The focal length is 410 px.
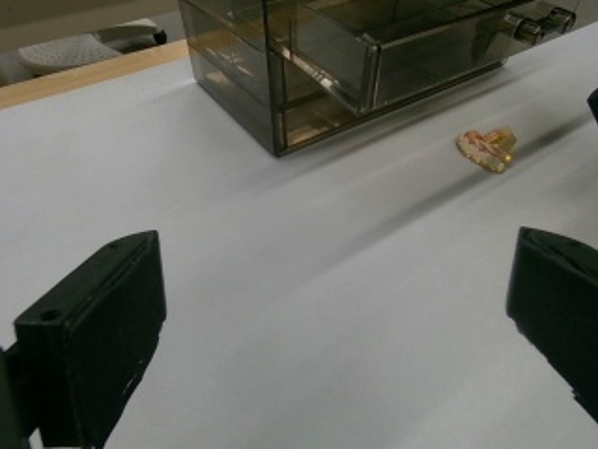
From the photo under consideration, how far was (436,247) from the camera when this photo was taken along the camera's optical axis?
21.2 centimetres

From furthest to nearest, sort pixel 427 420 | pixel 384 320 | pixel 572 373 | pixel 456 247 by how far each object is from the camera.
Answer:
1. pixel 456 247
2. pixel 384 320
3. pixel 427 420
4. pixel 572 373

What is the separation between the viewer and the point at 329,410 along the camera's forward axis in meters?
0.157

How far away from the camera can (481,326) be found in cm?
18.0

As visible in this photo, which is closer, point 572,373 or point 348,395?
point 572,373

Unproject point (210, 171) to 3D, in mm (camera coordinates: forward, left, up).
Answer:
(259, 57, 34)

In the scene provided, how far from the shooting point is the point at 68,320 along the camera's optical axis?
6.2cm

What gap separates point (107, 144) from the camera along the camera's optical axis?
28.2 cm

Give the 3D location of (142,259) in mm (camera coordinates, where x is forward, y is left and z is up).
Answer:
(83, 32, -7)

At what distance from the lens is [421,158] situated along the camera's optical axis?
26.5 centimetres

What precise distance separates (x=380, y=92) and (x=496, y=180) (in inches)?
4.61

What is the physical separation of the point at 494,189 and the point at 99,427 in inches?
9.30

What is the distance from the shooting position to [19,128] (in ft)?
0.977

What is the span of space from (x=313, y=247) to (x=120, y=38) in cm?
198.0

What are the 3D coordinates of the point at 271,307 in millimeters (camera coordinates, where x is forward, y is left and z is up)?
(189, 13, -39)

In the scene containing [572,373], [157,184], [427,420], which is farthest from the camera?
[157,184]

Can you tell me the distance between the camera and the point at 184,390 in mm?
163

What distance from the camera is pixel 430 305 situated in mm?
188

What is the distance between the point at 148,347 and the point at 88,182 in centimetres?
20.3

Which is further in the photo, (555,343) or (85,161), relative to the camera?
(85,161)

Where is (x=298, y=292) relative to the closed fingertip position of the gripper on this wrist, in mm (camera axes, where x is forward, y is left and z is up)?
(81, 8, -25)

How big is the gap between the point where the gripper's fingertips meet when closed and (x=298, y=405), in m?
0.078

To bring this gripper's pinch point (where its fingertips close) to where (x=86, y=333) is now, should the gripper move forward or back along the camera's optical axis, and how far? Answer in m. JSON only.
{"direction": "back", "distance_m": 0.048}

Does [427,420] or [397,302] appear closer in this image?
[427,420]

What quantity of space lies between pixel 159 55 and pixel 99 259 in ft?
1.332

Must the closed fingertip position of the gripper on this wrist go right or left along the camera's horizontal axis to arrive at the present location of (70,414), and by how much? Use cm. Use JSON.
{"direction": "left", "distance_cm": 4.4}

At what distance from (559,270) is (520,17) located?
179mm
